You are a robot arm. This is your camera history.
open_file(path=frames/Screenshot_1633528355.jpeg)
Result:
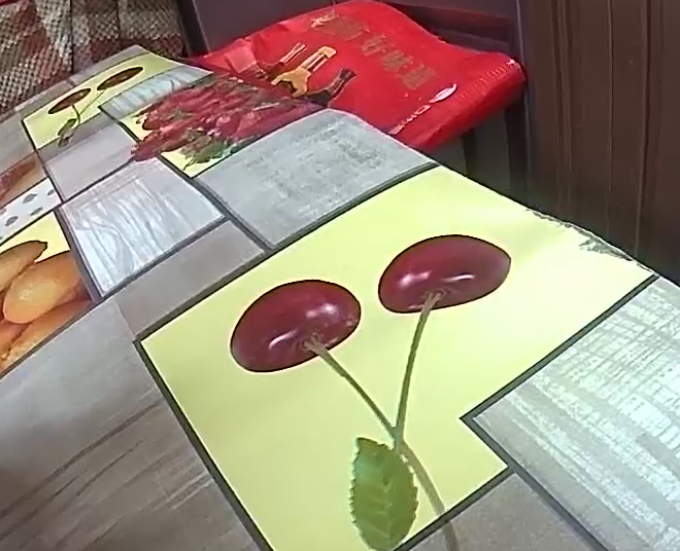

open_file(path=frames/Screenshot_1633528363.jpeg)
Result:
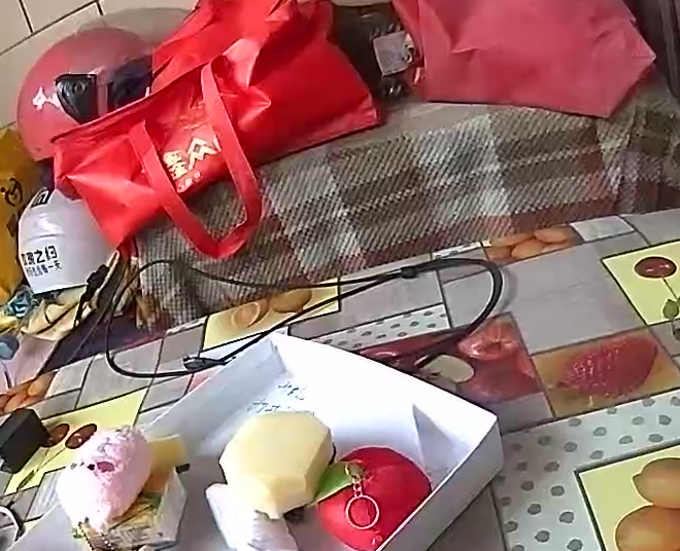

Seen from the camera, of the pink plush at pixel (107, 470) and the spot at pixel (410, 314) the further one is the spot at pixel (410, 314).
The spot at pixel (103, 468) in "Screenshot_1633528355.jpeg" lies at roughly 6.5 inches from the camera.
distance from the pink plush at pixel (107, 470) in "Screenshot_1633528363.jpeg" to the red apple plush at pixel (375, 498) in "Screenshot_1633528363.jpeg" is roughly 6.7 inches
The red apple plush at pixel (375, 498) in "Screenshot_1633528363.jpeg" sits 13.3 inches from the camera.
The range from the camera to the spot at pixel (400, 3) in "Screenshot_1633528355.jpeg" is 26.2 inches.
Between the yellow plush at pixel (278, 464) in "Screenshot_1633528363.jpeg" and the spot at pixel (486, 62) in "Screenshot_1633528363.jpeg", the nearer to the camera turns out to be the yellow plush at pixel (278, 464) in "Screenshot_1633528363.jpeg".
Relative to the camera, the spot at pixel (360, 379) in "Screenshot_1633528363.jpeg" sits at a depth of 18.9 inches.
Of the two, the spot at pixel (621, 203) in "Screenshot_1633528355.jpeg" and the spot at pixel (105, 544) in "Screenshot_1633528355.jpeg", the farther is the spot at pixel (621, 203) in "Screenshot_1633528355.jpeg".
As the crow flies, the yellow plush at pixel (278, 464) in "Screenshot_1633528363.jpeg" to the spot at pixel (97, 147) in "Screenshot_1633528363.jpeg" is 23.4 inches.
